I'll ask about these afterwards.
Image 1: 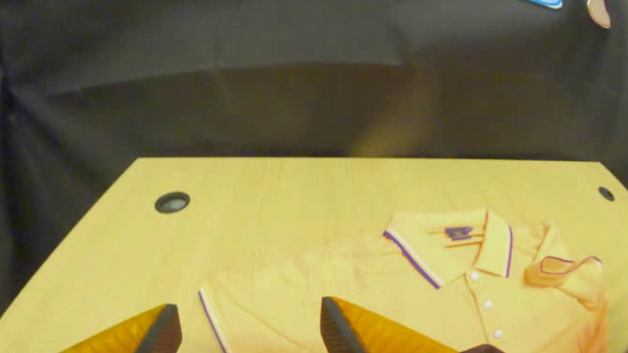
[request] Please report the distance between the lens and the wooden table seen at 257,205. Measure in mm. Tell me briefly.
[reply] Somewhere near 419 millimetres.
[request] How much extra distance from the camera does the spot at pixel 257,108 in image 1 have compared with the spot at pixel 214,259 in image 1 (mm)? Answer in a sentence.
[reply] The spot at pixel 257,108 in image 1 is farther by 167 millimetres.
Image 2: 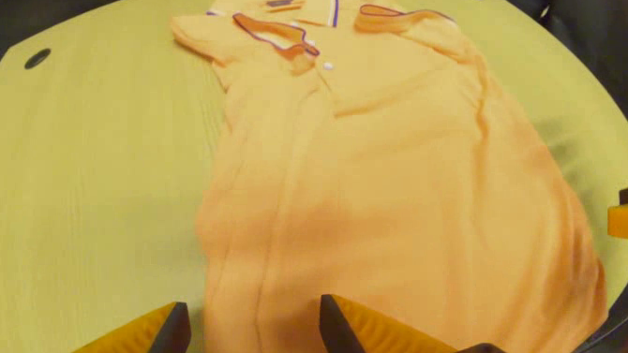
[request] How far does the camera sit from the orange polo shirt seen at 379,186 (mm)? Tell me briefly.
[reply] It's about 215 millimetres away.
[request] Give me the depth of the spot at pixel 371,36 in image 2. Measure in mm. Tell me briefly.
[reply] 312 millimetres.
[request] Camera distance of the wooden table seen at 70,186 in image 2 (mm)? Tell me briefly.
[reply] The depth is 199 millimetres.
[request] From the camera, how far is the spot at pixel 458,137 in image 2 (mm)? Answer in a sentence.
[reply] The spot at pixel 458,137 in image 2 sits about 247 millimetres away.
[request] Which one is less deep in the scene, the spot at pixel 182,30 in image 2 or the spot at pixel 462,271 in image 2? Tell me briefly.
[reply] Going with the spot at pixel 462,271 in image 2.
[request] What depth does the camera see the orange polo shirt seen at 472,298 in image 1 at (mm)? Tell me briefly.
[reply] I'd say 281 millimetres.
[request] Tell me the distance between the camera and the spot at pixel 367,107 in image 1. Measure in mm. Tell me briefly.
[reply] The depth is 504 millimetres.
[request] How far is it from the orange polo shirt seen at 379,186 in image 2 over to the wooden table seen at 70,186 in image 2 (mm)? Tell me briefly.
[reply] Around 260 millimetres.
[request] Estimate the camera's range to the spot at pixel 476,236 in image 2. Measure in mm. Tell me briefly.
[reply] It's 203 millimetres away.
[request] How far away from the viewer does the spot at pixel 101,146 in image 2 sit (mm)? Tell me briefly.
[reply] I'd say 224 millimetres.
